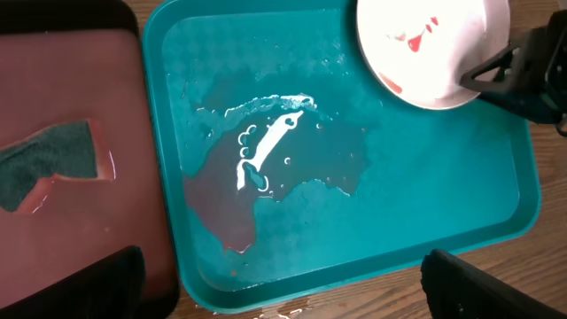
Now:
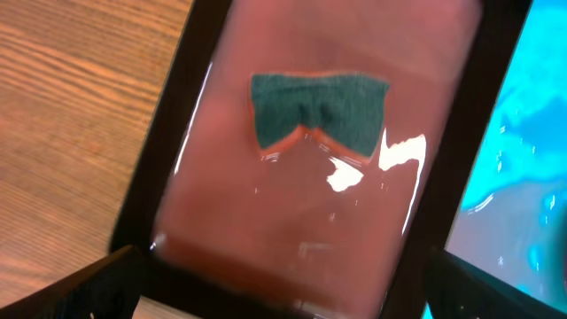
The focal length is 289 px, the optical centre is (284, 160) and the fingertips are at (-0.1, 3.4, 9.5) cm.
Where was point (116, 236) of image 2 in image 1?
out of view
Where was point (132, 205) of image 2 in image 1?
out of view
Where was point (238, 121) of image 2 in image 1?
out of view
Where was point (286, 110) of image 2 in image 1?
[9, 176]
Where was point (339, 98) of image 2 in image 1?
[47, 149]
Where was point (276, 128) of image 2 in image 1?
[11, 193]
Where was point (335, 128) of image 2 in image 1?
[58, 170]
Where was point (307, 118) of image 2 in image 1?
[32, 173]
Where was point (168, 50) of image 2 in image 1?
out of view
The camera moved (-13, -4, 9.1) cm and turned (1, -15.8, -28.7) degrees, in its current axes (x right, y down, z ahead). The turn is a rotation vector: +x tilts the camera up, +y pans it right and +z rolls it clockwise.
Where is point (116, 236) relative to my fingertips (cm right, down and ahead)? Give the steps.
In image 1: out of view, so can't triangulate
Depth ≈ 17.4 cm
Right of the camera = (x - centre x) * depth / focal length = (116 - 284) * 17.4 / 289 = -10.1 cm
Down from the camera = (y - centre y) * depth / focal length = (236 - 160) * 17.4 / 289 = 4.6 cm
From the fingertips = (right, down, depth) - fingertips = (-10.1, 4.6, 17.4) - (-0.1, 3.4, 9.5) = (-10.0, 1.2, 7.9) cm
If I closed now, would that point be between the fingertips? no
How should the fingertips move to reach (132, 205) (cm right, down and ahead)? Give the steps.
In image 1: out of view, so can't triangulate
Depth ≈ 17.8 cm
Right of the camera = (x - centre x) * depth / focal length = (132 - 284) * 17.8 / 289 = -9.4 cm
Down from the camera = (y - centre y) * depth / focal length = (205 - 160) * 17.8 / 289 = 2.8 cm
From the fingertips = (right, down, depth) - fingertips = (-9.4, 2.8, 17.8) - (-0.1, 3.4, 9.5) = (-9.3, -0.6, 8.3) cm
If I closed now, would that point be between the fingertips? no
